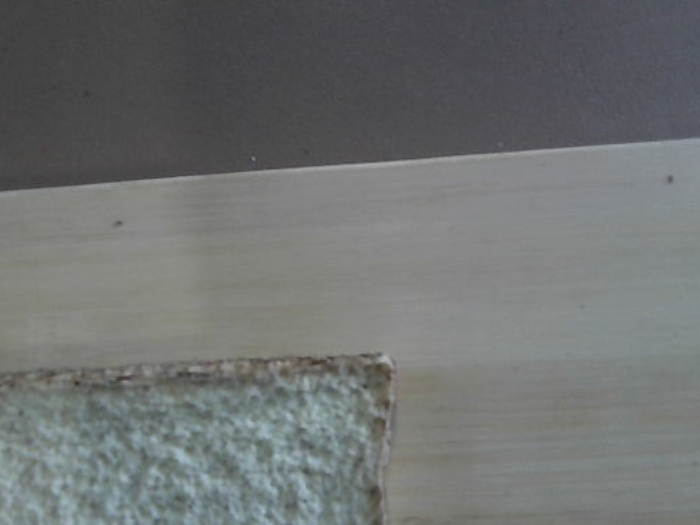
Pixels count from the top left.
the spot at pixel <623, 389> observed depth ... 16 centimeters
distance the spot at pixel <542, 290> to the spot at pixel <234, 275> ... 8 centimeters
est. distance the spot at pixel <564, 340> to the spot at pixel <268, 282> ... 8 centimeters
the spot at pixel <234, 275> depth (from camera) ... 16 centimeters
